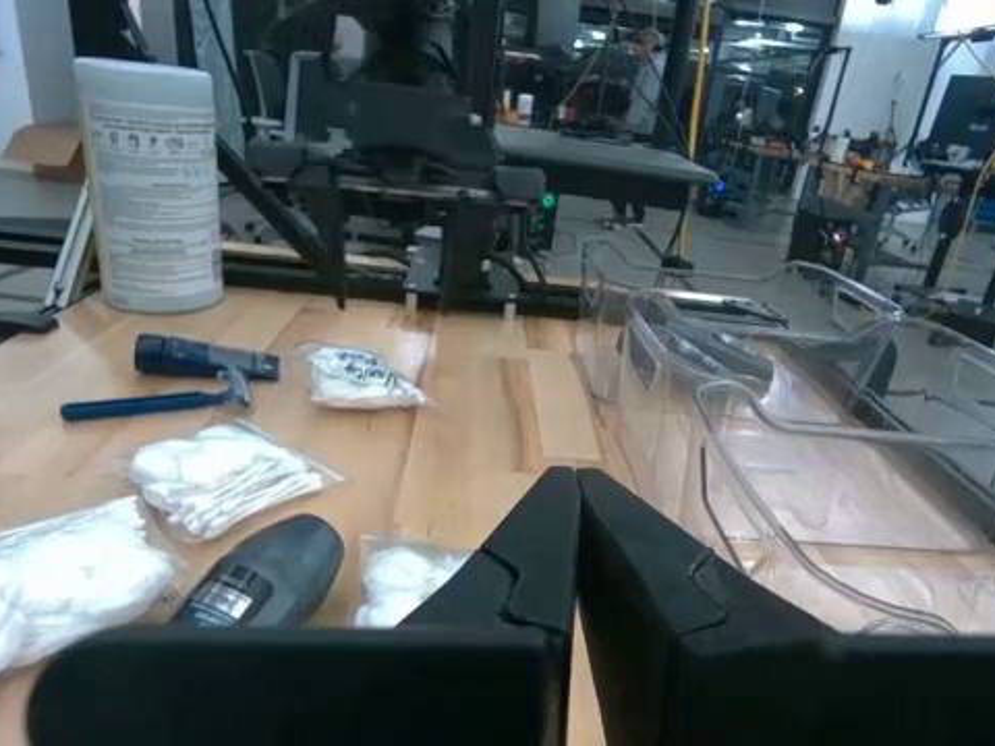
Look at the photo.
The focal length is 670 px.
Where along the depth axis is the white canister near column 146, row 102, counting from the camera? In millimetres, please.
548 mm
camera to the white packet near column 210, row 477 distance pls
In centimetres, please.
36.2 cm
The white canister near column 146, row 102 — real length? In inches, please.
8.3 in
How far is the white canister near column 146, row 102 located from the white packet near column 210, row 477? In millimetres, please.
365 mm
